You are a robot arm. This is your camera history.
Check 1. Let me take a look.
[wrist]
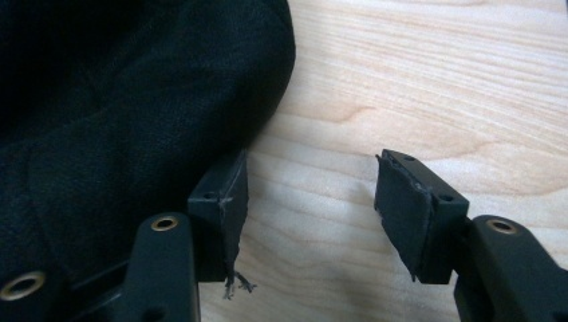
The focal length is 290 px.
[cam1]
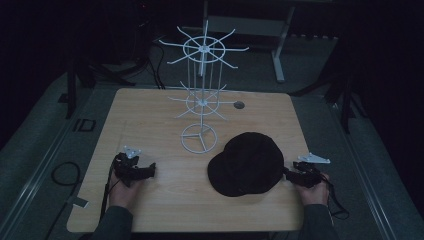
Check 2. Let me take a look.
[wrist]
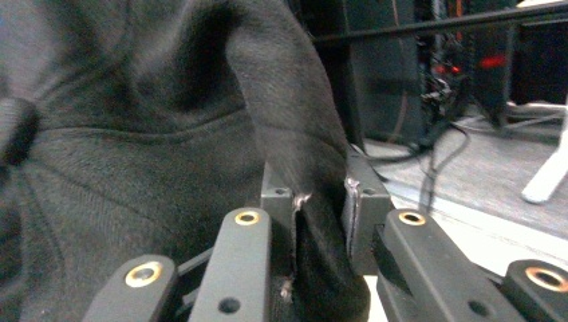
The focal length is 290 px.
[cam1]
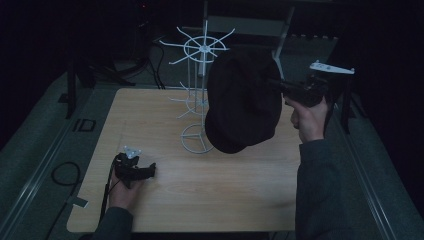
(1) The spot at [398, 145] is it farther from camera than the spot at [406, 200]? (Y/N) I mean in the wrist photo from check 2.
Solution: Y
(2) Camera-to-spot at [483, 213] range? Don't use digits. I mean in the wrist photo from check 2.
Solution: one hundred twenty-four centimetres
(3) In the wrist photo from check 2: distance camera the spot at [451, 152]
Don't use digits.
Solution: one hundred sixty-six centimetres
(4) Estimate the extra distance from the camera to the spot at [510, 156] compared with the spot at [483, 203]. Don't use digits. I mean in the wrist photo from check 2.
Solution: twenty centimetres
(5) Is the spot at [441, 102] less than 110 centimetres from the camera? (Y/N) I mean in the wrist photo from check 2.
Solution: N
